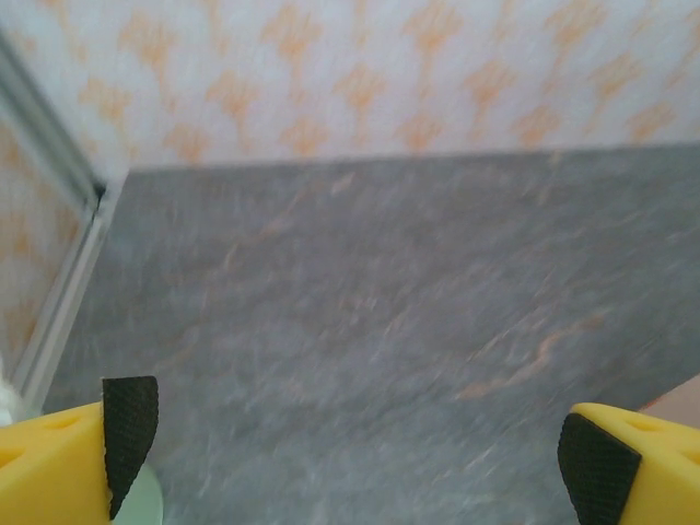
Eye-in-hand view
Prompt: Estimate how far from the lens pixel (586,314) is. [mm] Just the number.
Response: 413

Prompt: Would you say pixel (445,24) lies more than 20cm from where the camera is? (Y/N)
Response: Y

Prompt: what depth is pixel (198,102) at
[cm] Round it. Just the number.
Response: 48

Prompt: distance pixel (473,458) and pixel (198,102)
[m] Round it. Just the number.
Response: 0.45

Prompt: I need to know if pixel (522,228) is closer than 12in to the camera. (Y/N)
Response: N

